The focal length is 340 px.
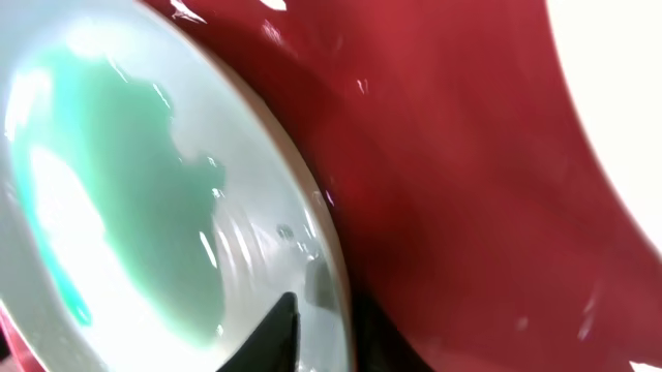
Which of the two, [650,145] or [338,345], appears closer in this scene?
[650,145]

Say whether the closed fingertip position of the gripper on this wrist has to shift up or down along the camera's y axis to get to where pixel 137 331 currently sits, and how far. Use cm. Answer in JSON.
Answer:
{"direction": "down", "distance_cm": 3.1}

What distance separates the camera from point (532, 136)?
6.8 centimetres

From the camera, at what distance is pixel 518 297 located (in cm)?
7.8

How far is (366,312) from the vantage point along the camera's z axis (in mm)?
81

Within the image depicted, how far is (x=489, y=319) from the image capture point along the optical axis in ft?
0.271

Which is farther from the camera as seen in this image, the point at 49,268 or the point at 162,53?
the point at 49,268

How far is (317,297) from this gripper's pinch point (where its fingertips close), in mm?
5

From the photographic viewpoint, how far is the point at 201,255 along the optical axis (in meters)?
0.118

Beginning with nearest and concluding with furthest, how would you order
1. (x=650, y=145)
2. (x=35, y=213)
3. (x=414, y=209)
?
(x=650, y=145)
(x=414, y=209)
(x=35, y=213)

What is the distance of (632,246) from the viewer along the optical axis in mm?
66

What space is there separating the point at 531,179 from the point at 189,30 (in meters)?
0.096

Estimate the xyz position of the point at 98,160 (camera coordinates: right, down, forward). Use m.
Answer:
(-0.087, -0.009, 0.126)

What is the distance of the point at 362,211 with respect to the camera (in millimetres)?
89

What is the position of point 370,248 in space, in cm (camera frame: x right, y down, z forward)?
(1.2, 1.7, 9.1)

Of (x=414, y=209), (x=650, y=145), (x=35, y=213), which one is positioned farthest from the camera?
(x=35, y=213)

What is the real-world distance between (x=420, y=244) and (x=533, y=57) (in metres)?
0.047

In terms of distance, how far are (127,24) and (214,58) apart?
0.033 metres

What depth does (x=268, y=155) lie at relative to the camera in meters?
0.092

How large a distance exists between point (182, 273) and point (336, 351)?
64 millimetres

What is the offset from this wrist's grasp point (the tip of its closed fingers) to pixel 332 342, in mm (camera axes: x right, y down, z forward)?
(2, 13, 6)

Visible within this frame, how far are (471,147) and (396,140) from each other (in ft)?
0.054

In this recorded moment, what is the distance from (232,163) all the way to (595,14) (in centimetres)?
8.9

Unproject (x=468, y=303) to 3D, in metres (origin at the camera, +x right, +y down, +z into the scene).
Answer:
(0.035, 0.030, 0.084)

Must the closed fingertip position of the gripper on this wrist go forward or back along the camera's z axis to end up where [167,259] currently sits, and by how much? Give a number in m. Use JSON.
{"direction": "forward", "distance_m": 0.032}

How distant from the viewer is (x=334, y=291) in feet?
0.313
